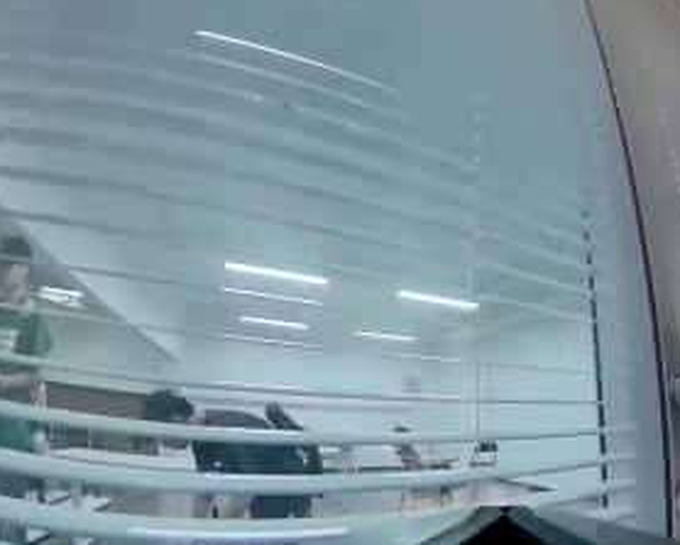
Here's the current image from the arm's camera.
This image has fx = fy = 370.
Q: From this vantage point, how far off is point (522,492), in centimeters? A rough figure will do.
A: 17 centimeters
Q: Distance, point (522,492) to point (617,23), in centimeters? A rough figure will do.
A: 65 centimeters
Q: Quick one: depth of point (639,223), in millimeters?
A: 253 millimeters
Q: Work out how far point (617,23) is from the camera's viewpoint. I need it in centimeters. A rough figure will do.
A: 41 centimeters
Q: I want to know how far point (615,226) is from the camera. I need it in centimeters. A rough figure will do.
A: 25 centimeters
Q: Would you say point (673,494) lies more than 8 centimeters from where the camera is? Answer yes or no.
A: Yes
